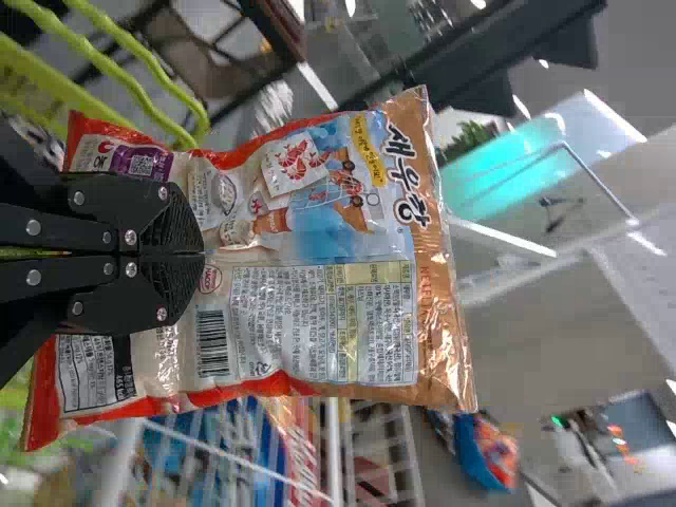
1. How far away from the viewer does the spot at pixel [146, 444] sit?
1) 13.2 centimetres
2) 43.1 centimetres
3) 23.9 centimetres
2
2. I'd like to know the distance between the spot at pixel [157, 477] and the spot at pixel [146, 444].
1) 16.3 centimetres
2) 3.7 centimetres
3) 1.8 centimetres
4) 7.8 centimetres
2
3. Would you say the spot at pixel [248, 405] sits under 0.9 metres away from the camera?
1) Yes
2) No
1
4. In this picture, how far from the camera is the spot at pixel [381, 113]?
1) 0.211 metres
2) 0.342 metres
1
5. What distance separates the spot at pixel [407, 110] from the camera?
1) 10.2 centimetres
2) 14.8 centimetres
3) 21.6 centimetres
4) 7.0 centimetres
3
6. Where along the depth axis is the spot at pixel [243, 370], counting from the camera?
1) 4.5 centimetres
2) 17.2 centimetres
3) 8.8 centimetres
2
